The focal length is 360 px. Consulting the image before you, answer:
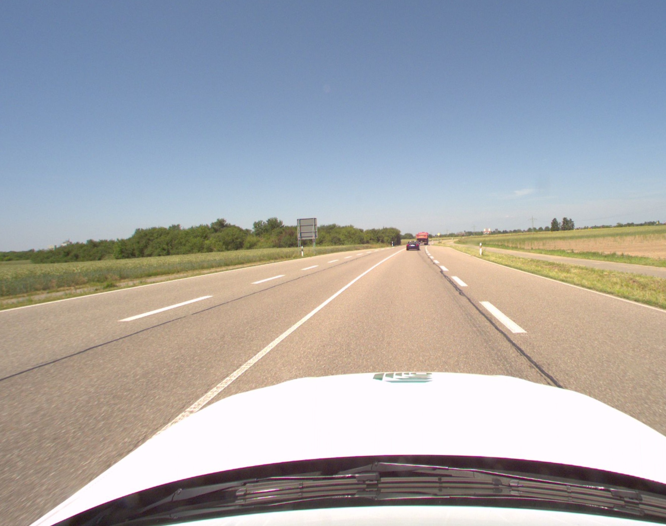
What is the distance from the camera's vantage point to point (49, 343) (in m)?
6.54

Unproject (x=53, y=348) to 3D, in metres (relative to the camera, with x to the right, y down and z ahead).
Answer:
(-3.97, 1.20, 6.23)

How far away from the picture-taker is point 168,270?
103 feet

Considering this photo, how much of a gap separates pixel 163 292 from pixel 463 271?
11920 millimetres

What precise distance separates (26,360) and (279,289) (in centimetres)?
683

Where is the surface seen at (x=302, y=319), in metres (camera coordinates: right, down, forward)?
(-0.52, 1.05, 7.30)

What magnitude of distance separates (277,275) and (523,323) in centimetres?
1266

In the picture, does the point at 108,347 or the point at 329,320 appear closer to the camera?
the point at 108,347

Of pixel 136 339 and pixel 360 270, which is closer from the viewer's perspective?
pixel 136 339

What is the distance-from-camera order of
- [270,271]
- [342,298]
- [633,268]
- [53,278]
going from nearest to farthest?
[342,298]
[633,268]
[270,271]
[53,278]

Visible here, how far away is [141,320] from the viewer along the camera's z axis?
8.01 metres

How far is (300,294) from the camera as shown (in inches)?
423

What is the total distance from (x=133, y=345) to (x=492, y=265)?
60.8ft

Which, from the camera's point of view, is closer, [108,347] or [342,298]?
[108,347]

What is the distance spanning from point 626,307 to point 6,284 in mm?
26261

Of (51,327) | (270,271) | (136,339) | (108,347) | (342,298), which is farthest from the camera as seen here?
(270,271)

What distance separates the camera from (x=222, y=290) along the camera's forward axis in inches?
481

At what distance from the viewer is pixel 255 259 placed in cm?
4489

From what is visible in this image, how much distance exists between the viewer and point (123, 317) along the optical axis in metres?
8.52

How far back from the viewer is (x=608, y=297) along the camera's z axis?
8.23 m

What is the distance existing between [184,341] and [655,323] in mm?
7861

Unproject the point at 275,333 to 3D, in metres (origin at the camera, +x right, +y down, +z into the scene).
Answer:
(-0.89, 1.13, 6.36)

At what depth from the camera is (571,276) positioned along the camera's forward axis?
12.8 meters
